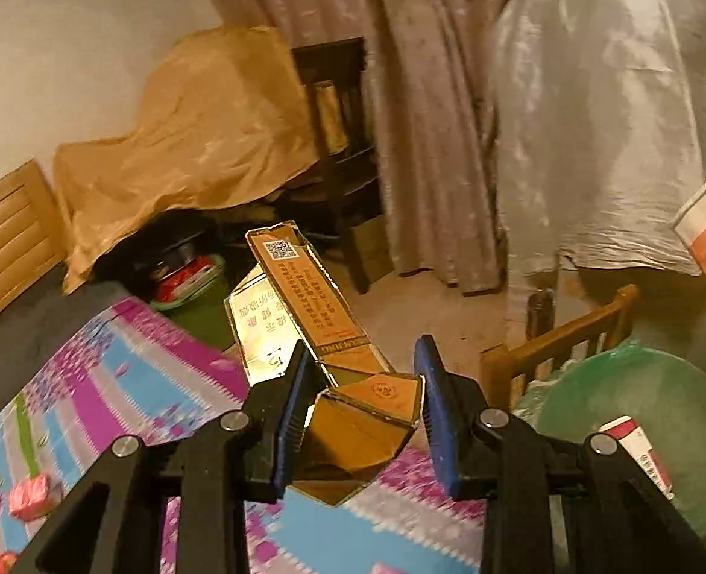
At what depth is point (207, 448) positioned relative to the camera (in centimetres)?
6.7

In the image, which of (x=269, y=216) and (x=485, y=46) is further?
(x=269, y=216)

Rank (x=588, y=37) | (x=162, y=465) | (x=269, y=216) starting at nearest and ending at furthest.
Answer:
(x=162, y=465), (x=588, y=37), (x=269, y=216)

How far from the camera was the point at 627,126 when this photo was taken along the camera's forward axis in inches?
15.42

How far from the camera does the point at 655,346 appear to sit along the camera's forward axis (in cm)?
62.2

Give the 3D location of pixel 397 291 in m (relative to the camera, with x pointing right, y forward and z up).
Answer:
(0.181, 1.494, -0.019)

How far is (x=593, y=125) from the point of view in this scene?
1.499 ft

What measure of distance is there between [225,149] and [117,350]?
0.945 meters

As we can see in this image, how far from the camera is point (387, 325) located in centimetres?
134.9

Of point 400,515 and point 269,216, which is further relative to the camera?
point 269,216

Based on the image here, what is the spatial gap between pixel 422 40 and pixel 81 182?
1.384m

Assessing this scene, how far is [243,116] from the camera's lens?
1336 mm

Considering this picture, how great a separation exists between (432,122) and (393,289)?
0.684 metres

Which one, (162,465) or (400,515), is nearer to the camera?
(162,465)

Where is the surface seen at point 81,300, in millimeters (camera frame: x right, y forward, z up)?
(-908, 990, -62)

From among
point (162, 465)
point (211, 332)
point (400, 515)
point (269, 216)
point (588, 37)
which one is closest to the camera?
point (162, 465)

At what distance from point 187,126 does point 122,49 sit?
81.2 cm

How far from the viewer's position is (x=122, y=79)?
1.477 m

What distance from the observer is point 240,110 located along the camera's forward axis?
1337 millimetres

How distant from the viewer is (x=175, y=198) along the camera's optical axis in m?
1.164

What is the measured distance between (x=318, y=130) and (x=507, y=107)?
64.0cm

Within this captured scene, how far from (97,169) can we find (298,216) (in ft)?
2.998

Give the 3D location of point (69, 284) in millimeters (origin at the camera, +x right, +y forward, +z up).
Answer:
(-1077, 1098, -11)
